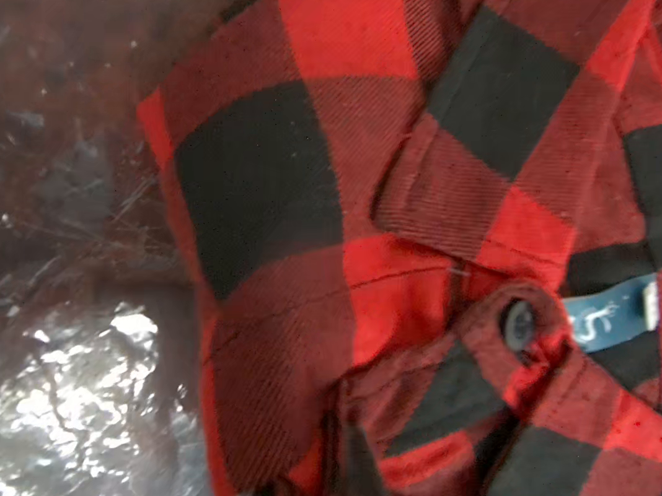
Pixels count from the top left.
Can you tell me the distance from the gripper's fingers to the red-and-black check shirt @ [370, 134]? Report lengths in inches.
2.7 in
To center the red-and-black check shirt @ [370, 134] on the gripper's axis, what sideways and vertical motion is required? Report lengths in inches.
right 0.5 in and up 2.3 in
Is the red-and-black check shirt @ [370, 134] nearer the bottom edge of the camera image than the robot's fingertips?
no
